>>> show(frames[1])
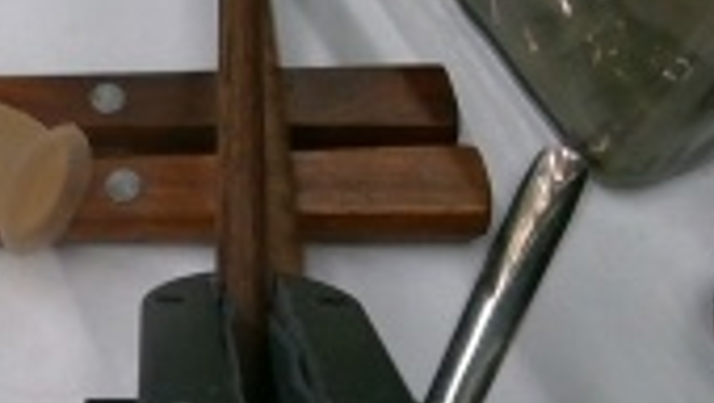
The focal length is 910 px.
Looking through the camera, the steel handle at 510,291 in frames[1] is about 162 mm away.
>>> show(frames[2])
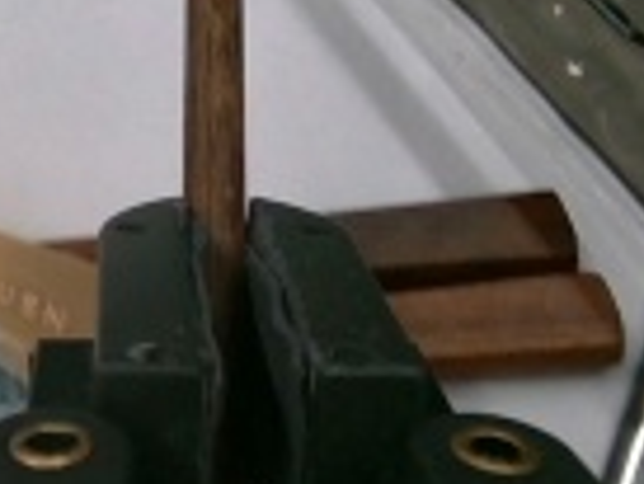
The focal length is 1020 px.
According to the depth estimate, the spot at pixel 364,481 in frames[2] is 77 mm from the camera.
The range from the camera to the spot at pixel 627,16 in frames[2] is 181 mm.
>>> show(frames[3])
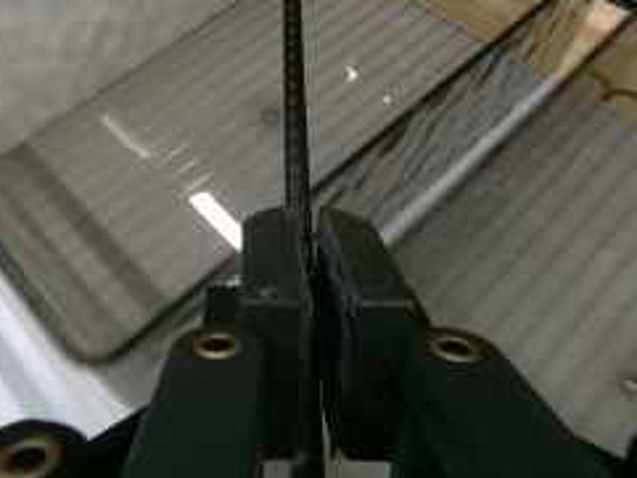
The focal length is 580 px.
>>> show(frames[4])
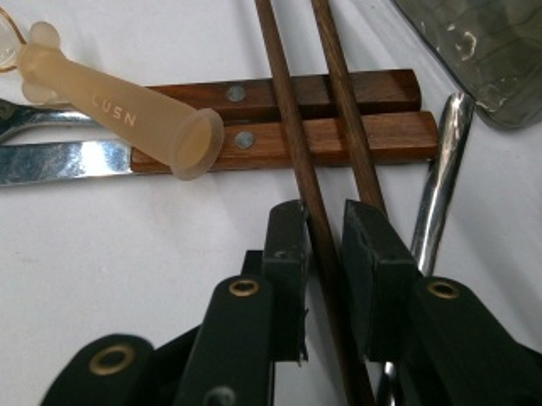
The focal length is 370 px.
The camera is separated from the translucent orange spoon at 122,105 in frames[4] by 104 mm.
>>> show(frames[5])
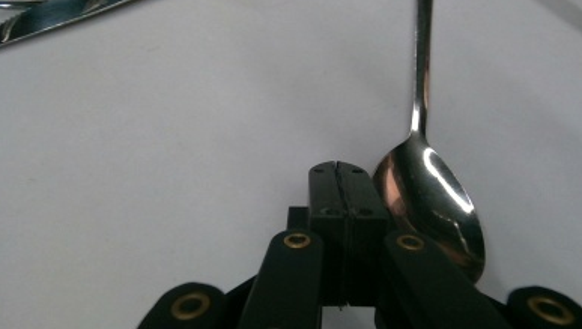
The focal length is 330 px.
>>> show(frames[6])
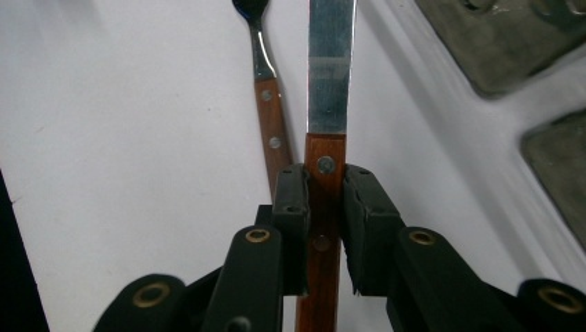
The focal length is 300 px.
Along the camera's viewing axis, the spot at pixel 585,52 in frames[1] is 167 mm out.
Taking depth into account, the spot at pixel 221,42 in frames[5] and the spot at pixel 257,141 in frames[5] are 46 mm apart.
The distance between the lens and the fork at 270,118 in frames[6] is 157 mm.
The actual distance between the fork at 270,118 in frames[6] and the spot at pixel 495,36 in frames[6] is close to 108 mm.
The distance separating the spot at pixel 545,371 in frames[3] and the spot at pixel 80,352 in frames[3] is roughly 162 mm.
